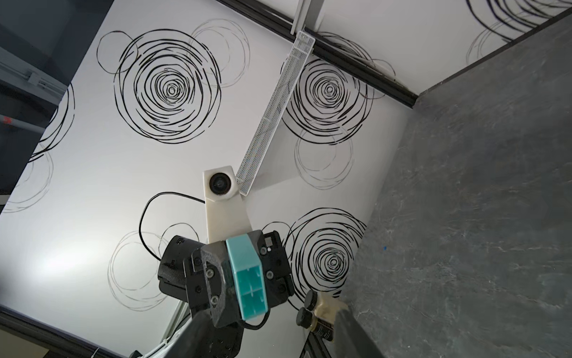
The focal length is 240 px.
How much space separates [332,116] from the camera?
0.769m

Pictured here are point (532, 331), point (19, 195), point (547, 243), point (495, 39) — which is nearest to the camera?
point (532, 331)

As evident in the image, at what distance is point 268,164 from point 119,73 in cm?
50.4

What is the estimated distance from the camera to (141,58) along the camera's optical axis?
68.8 cm

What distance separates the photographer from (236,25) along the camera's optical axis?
0.736 m

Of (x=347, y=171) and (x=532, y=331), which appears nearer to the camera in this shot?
(x=532, y=331)

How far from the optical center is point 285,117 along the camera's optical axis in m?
0.747

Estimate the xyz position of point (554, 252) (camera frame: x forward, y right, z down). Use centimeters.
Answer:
(29.0, 30.7, 7.8)

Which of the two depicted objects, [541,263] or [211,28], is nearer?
[541,263]

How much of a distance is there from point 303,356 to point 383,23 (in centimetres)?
88.3

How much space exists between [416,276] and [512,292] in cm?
15.5

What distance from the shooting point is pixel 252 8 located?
0.722 meters

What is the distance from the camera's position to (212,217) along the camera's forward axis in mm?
245

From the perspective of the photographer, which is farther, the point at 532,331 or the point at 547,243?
the point at 547,243

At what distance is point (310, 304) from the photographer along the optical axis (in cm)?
57.1

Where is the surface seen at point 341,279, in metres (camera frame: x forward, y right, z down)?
(0.744, 0.167, 0.290)

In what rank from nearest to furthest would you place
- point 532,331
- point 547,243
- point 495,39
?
point 532,331, point 547,243, point 495,39

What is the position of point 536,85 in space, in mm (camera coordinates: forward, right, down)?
(401, 394, -137)

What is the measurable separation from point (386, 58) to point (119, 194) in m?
0.857

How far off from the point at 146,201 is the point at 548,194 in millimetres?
815

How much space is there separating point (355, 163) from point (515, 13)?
438mm

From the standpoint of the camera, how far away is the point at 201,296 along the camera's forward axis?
0.220 metres

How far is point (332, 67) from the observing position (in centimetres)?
77.7
